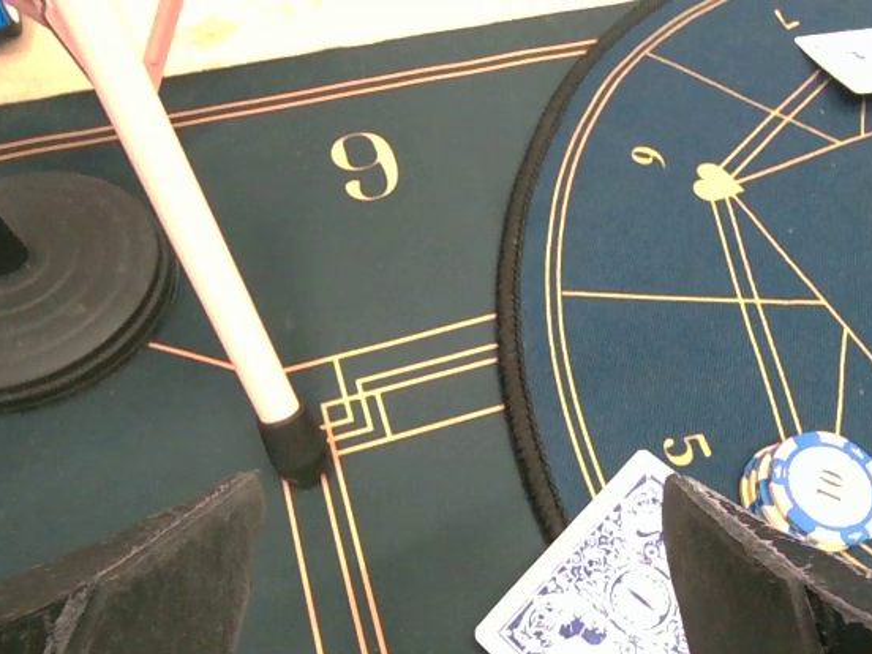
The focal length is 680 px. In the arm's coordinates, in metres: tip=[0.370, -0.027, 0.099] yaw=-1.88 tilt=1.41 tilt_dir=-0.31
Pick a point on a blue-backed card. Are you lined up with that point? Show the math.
Blue-backed card: at (582, 635)
Going straight down, the gripper lands at: (467, 598)
Error right in the image: about 0.034 m
Error up in the image: about -0.012 m
Image right, in the arm's axes = (cos(yaw), sin(yaw)) = (cos(-1.88), sin(-1.88)) = (-0.304, -0.953)
Image up, in the arm's axes = (-sin(yaw), cos(yaw)) = (0.953, -0.304)
Move = error right * image right + error up * image up = 0.034 * (-0.304, -0.953) + (-0.012) * (0.953, -0.304) = (-0.022, -0.029) m
Target = tip + move = (0.370, -0.027) + (-0.022, -0.029) = (0.348, -0.056) m
Length of the move = sqrt((-0.022)^2 + (-0.029)^2) = 0.036 m
Lined up (within 0.02 m)? 0.036 >= 0.02, so no
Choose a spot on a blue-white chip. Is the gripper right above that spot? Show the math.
Blue-white chip: at (828, 482)
Going straight down, the gripper lands at: (467, 598)
Error right in the image: about 0.119 m
Error up in the image: about 0.034 m
Image right, in the arm's axes = (cos(yaw), sin(yaw)) = (cos(-1.88), sin(-1.88)) = (-0.304, -0.953)
Image up, in the arm's axes = (-sin(yaw), cos(yaw)) = (0.953, -0.304)
Move = error right * image right + error up * image up = 0.119 * (-0.304, -0.953) + 0.034 * (0.953, -0.304) = (-0.004, -0.124) m
Target = tip + move = (0.370, -0.027) + (-0.004, -0.124) = (0.366, -0.151) m
Length of the move = sqrt((-0.004)^2 + (-0.124)^2) = 0.124 m
Lined up (within 0.02 m)? 0.124 >= 0.02, so no
